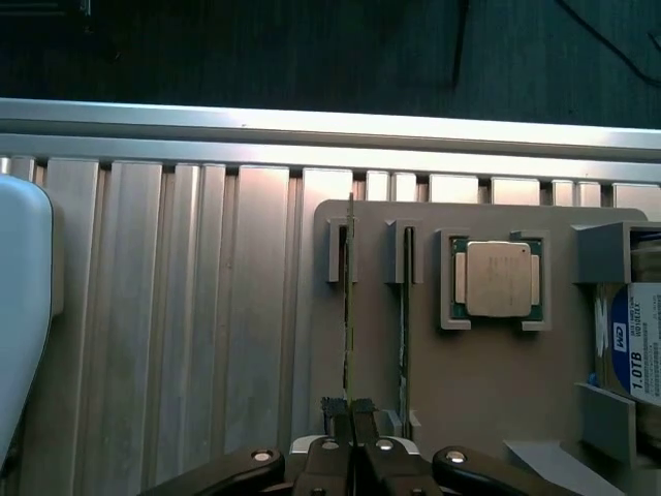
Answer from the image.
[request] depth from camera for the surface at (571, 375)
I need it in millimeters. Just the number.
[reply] 242
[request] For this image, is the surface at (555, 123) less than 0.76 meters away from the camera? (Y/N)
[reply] N.
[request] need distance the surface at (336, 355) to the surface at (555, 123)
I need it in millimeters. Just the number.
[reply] 1185
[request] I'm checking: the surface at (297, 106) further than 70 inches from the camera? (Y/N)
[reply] N.
